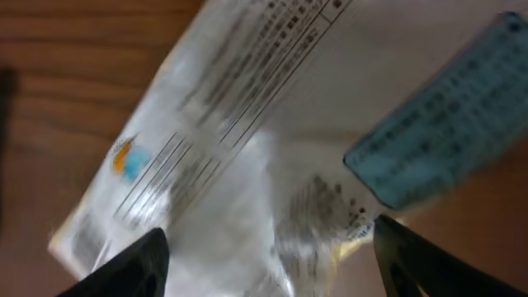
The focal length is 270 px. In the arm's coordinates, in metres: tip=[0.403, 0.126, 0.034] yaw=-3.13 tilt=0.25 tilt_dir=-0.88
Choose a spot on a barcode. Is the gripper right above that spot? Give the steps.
Barcode: at (88, 240)
Spot straight below the gripper: (275, 195)
Gap right in the image ~ -0.118 m
Gap up in the image ~ -0.042 m
Image right, in the arm's axes = (cos(yaw), sin(yaw)) = (cos(-3.13), sin(-3.13)) = (-1.000, -0.012)
Image up, in the arm's axes = (-sin(yaw), cos(yaw)) = (0.012, -1.000)
Move = gap right * image right + gap up * image up = -0.118 * (-1.000, -0.012) + (-0.042) * (0.012, -1.000) = (0.117, 0.043) m
New position = tip + move = (0.403, 0.126) + (0.117, 0.043) = (0.520, 0.169) m
Distance to move = sqrt(0.117**2 + 0.043**2) = 0.125 m
Lined up (within 0.02 m)? 0.125 >= 0.02, so no
